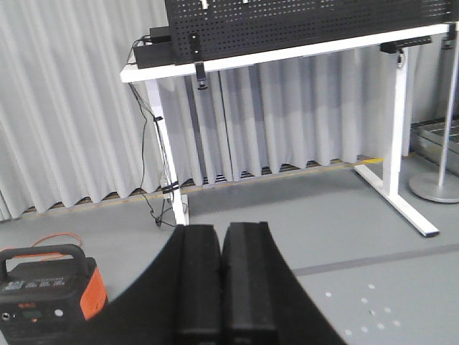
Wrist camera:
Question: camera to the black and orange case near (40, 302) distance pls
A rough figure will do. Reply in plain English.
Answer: Roughly 1095 millimeters.

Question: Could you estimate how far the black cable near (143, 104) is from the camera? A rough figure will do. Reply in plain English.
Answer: It's roughly 1874 millimeters from the lens.

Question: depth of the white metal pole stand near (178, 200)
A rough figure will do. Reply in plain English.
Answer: It's roughly 1612 millimeters from the lens.

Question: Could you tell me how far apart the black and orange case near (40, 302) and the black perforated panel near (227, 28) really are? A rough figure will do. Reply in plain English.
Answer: I get 1032 millimeters.

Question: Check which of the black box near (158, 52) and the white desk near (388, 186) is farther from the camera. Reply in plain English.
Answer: The white desk is further away.

